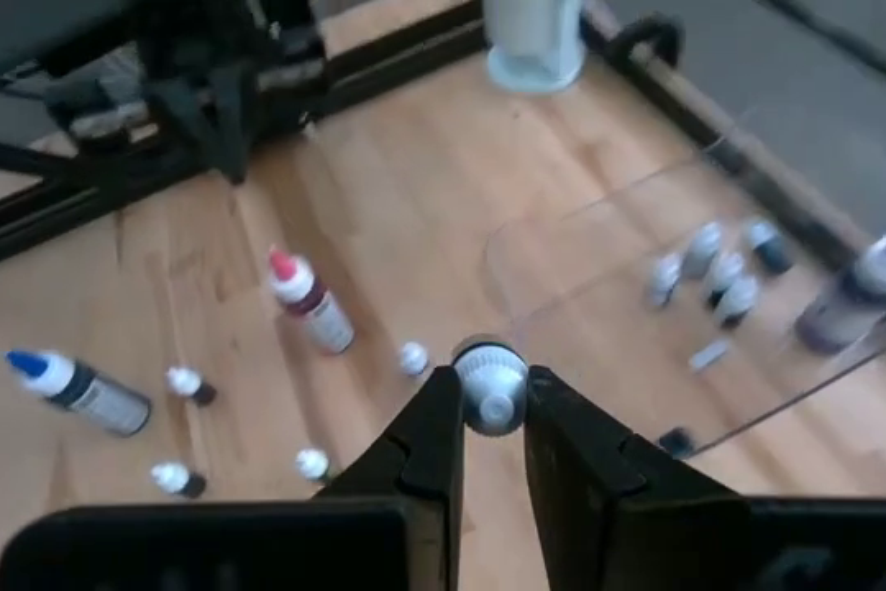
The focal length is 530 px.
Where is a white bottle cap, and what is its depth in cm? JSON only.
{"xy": [182, 378], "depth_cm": 40.0}
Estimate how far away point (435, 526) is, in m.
0.056
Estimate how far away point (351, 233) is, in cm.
49.5
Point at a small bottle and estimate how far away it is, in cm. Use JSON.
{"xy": [81, 391], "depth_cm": 36.7}
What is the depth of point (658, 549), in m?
0.049
